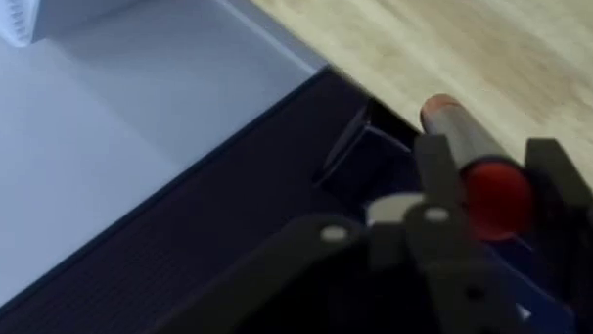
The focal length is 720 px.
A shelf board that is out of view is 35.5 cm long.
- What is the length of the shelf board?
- 35.5 cm
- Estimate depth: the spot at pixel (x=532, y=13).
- Depth: 44.9 centimetres.
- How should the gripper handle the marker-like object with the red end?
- Close the jaws gently around its sides and keep it steady while lifting, so that it doesn't roll or slip.
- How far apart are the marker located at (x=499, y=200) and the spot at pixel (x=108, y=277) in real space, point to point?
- I'd say 90.2 centimetres.
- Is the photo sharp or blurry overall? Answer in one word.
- Blurry
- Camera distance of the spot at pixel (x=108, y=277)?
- 99.4 centimetres or so.
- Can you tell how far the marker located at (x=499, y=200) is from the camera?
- That's 15.1 centimetres.
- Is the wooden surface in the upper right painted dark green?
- No, the wooden surface is a light tan colour.
